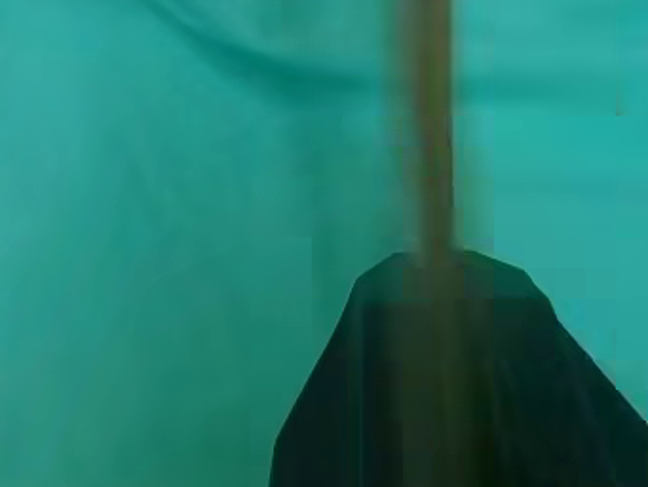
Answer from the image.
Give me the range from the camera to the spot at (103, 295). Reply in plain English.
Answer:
The estimated depth of the spot at (103, 295) from the camera is 144 millimeters.
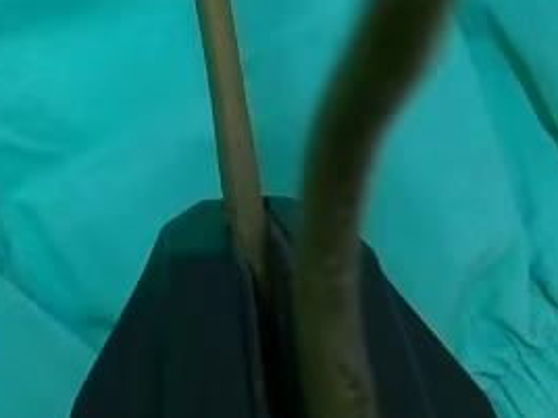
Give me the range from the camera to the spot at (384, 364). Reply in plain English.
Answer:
The estimated depth of the spot at (384, 364) from the camera is 72 millimeters.
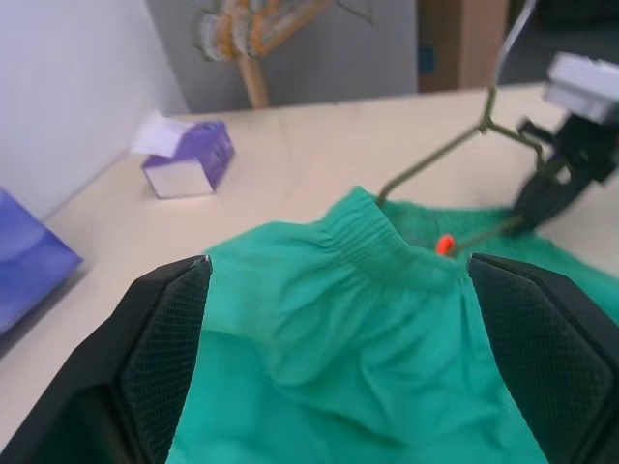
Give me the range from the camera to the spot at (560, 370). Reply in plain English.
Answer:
The estimated depth of the spot at (560, 370) from the camera is 67 millimeters.
